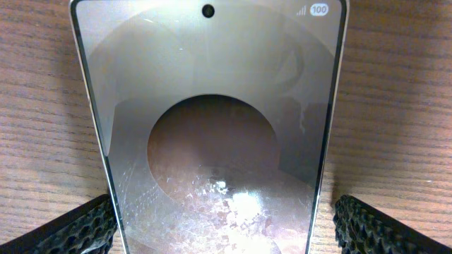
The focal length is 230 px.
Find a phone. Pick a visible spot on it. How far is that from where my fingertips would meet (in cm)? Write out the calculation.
Where the fingertips would meet: pixel (225, 208), depth ≈ 9.5 cm
Phone: pixel (210, 73), depth ≈ 7.5 cm
Ahead = object depth − fingertip depth = 7.5 − 9.5 = -2.0 cm
Right of the fingertips ≈ -0.5 cm
Down from the fingertips ≈ -5.1 cm
Straight-line distance = √(ahead² + right² + down²) = √((-2.0)² + (-0.5)² + (-5.1)²) = 5.5 cm
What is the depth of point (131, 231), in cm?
9.7
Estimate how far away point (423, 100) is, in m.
0.083
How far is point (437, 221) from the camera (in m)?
0.104
